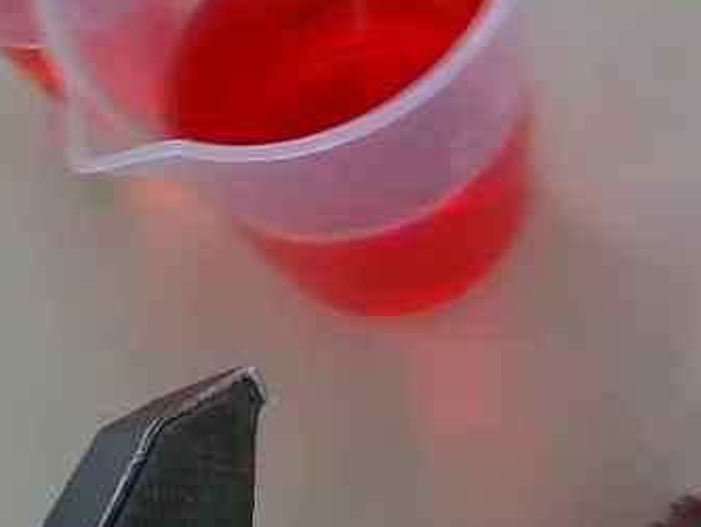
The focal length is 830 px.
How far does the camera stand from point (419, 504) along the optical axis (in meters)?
0.20

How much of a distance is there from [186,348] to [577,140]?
0.12m

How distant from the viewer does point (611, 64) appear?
23.5 centimetres

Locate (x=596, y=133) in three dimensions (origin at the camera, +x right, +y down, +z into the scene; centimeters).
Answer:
(6.8, -3.6, 22.7)

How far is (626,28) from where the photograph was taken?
0.781ft

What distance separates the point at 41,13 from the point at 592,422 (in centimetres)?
14.9

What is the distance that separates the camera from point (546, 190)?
0.22m

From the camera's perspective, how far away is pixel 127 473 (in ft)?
0.24

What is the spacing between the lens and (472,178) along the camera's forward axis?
190 millimetres

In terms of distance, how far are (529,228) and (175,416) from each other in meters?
0.15

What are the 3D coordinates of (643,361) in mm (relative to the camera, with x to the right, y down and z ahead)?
(74, 25, 202)

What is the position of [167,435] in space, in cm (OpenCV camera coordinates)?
(-1.7, 1.6, 7.8)

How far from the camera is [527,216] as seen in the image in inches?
8.75

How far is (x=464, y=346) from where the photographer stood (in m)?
0.21

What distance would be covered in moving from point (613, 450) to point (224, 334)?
0.350ft

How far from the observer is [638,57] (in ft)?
0.77

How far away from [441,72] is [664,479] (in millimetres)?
112

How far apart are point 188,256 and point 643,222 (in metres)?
0.12
